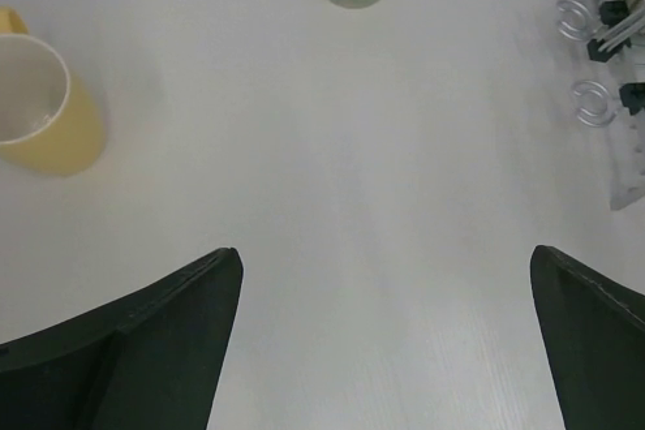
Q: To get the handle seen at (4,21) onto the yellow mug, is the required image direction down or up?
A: Down
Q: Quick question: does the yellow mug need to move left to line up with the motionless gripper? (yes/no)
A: No
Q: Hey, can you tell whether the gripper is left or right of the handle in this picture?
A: Right
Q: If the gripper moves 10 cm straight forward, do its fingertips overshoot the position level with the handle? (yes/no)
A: No
